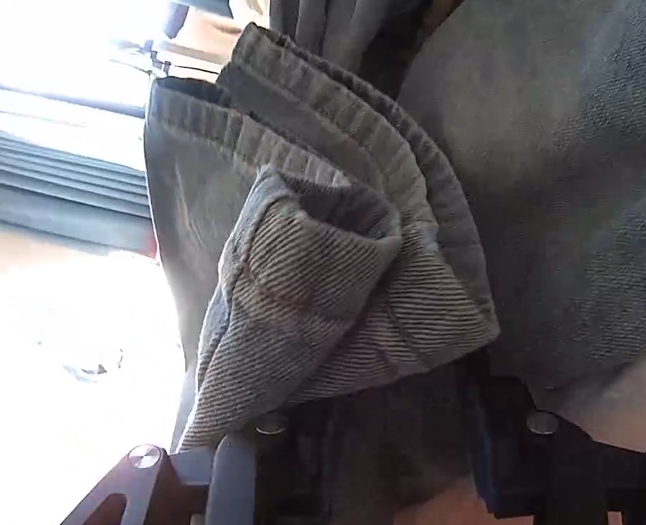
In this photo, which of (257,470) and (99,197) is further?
(99,197)

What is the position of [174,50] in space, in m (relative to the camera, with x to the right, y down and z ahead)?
(-0.470, -0.613, 1.126)

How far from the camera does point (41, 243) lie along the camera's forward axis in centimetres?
192.3

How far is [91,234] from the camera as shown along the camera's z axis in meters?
1.954

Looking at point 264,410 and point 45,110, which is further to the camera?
point 45,110

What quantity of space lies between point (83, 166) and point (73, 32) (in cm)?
57.5

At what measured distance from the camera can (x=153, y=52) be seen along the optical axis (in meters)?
1.136

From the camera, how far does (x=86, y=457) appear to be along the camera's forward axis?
145.5 centimetres

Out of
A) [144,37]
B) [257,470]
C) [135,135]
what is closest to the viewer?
[257,470]

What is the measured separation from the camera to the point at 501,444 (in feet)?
0.233

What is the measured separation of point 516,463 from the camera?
66mm

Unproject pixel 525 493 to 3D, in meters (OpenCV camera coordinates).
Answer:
(0.032, 0.040, 0.060)

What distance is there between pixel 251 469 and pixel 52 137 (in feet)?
6.388

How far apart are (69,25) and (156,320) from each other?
4.064ft

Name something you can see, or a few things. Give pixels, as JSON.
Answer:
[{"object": "bunched hem", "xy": [334, 278]}]

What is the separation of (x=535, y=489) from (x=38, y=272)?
7.559ft

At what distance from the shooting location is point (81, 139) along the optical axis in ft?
5.201

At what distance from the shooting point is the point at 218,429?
8.8cm
